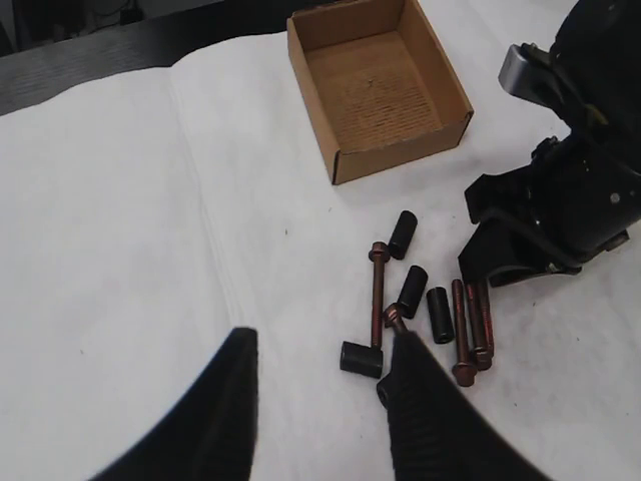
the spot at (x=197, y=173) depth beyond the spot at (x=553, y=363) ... 6.9 centimeters
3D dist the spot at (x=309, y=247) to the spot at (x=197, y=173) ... 11.8 centimeters
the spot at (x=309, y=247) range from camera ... 39.3 centimeters
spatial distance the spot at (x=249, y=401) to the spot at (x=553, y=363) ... 31.4 centimeters
